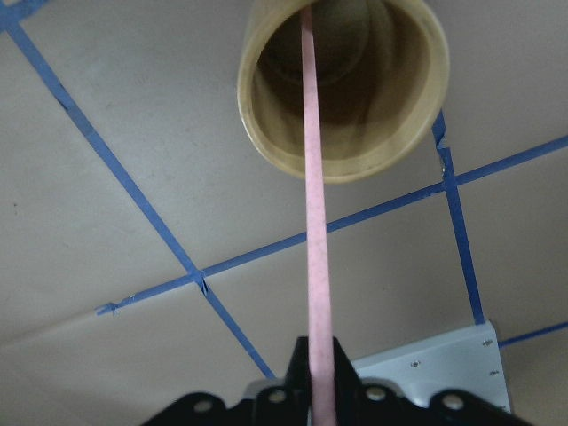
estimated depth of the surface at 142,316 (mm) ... 408
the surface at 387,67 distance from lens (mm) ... 219
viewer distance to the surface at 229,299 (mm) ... 402
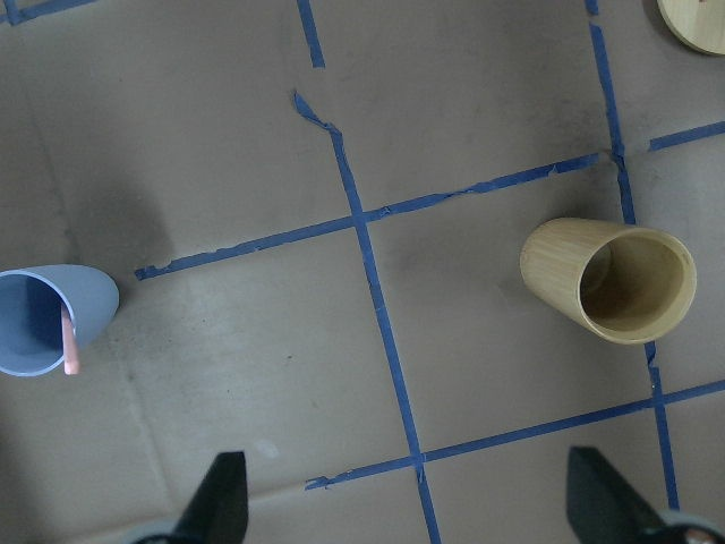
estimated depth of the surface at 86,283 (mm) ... 416
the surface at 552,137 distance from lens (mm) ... 464
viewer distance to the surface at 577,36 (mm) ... 451
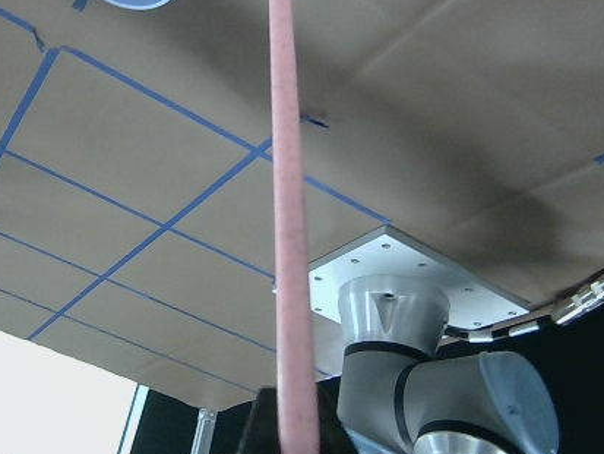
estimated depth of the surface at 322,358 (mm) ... 1255
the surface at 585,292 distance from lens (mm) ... 868
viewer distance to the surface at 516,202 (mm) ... 759
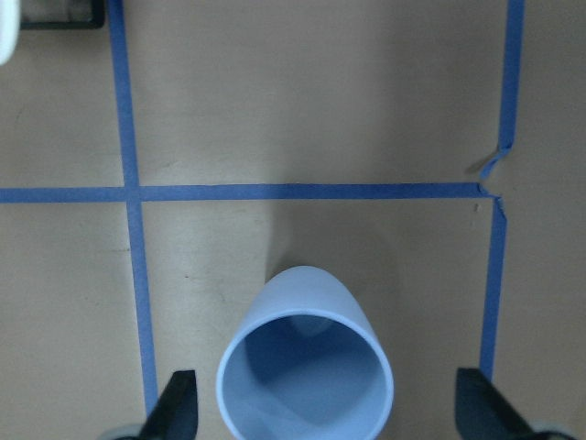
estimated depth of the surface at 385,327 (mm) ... 293
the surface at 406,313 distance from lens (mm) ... 291
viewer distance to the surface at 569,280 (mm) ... 284
